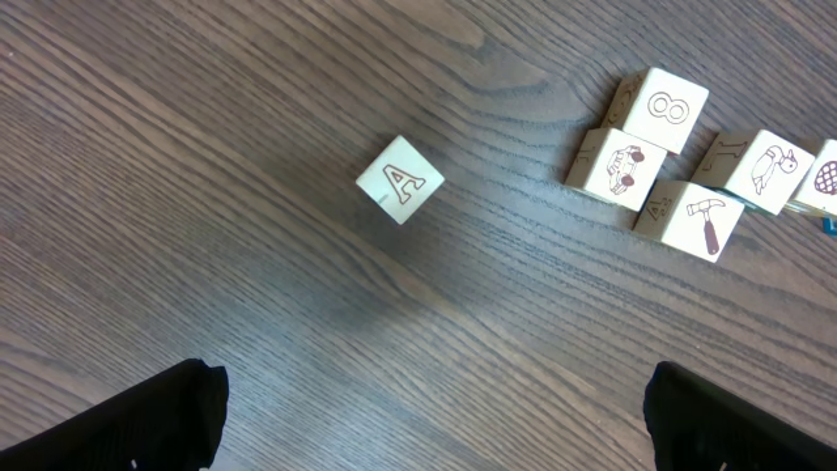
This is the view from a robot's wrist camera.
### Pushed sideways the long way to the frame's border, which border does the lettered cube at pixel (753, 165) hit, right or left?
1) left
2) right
1) left

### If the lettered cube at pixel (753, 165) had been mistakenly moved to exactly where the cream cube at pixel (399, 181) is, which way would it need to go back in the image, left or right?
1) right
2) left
1) right

